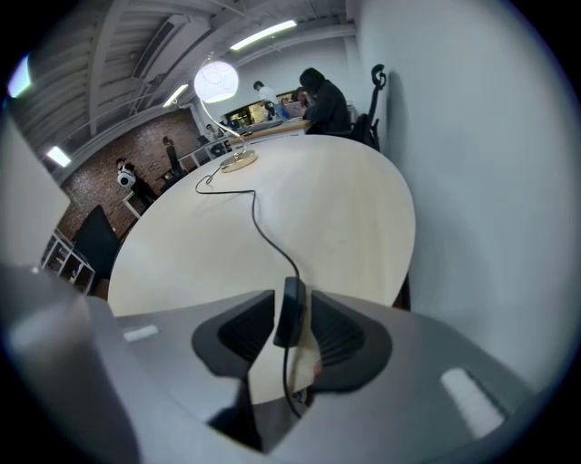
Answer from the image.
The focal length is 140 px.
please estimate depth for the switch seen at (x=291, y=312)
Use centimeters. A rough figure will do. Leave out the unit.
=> 10
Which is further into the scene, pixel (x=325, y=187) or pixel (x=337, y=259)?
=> pixel (x=325, y=187)
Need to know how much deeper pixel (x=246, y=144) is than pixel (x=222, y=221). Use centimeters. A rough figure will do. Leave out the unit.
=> 84
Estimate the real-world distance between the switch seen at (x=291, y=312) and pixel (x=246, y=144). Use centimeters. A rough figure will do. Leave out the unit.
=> 135
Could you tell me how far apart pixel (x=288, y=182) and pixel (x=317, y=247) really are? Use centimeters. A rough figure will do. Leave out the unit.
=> 18
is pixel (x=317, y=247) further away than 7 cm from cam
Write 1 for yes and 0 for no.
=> 1
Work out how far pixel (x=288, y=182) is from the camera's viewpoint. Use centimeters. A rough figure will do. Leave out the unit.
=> 29
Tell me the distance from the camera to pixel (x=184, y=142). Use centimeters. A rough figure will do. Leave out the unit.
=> 376
